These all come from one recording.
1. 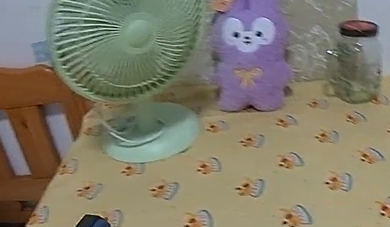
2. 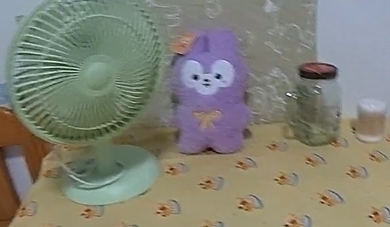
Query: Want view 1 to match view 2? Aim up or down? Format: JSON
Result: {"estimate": "up"}
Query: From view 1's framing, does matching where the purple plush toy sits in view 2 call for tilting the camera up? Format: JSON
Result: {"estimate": "yes"}
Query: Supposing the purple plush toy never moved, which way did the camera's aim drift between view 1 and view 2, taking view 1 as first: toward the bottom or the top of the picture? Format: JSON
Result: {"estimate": "the top"}
